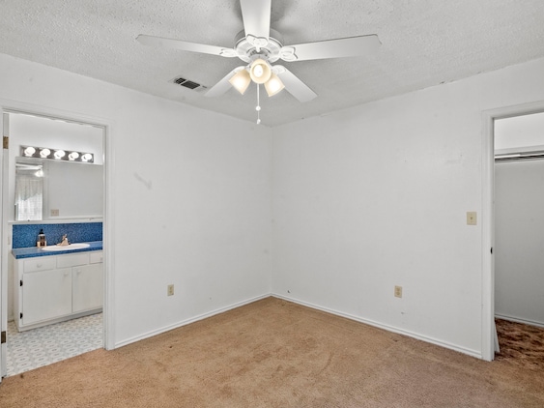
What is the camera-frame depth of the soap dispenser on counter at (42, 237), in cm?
362.1
